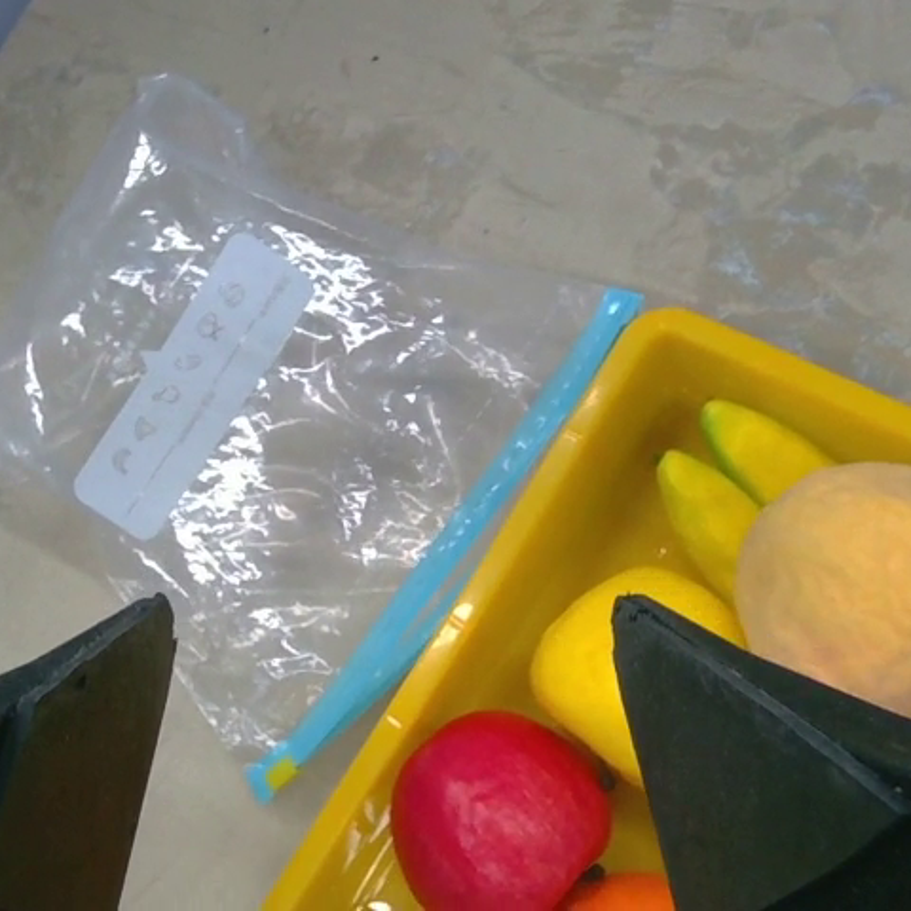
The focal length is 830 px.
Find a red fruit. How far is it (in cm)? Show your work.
Pixel: (501, 805)
Edge pixels: (391, 811), (610, 811)
Size in the image = 610 - 391 = 219 px
Actual size ≈ 7.6 cm
Depth = focal length × actual size / size in the image = 830 × 7.6 / 219 = 28.8 cm
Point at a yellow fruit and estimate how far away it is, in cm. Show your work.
Pixel: (714, 511)
Edge pixels: (680, 539), (743, 493)
Size in the image = √((743 - 680)² + (539 - 493)²) = 78 px
Actual size ≈ 2.8 cm
Depth = focal length × actual size / size in the image = 830 × 2.8 / 78 = 29.8 cm
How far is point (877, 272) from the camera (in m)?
0.350
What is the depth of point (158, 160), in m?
0.501
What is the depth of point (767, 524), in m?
0.256
